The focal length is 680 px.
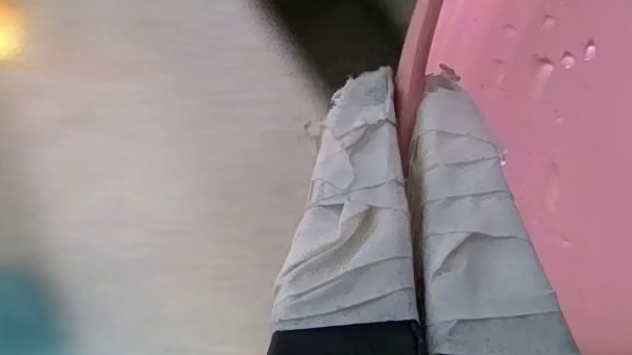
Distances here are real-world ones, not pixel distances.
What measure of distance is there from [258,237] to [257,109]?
6.0cm

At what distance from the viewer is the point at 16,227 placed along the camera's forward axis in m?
0.385

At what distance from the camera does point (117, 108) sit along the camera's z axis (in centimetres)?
35.6

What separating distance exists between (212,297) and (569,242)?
0.205m

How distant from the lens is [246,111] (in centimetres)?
32.5

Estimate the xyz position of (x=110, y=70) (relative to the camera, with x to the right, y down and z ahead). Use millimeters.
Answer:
(-108, -57, 358)

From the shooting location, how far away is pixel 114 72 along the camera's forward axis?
0.356 metres

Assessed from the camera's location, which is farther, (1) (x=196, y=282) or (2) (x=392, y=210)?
(1) (x=196, y=282)

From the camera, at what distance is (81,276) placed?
1.196 feet

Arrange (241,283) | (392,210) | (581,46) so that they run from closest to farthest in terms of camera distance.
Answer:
(392,210) → (581,46) → (241,283)

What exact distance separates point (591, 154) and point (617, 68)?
2.2cm

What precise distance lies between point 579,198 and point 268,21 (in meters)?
0.196

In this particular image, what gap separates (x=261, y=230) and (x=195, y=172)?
4.5 centimetres

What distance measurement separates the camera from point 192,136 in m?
0.337

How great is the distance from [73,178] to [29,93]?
0.189 feet

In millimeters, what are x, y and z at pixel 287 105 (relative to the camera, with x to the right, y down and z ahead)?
(-13, -34, 316)

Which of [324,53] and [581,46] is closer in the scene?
[581,46]

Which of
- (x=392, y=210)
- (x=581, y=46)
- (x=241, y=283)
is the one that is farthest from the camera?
(x=241, y=283)

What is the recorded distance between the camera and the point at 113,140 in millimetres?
356

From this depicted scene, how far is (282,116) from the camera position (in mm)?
317

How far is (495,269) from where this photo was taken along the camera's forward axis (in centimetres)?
8.8

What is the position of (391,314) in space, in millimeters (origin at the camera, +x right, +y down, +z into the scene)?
(9, 16, 83)

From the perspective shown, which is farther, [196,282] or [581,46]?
[196,282]
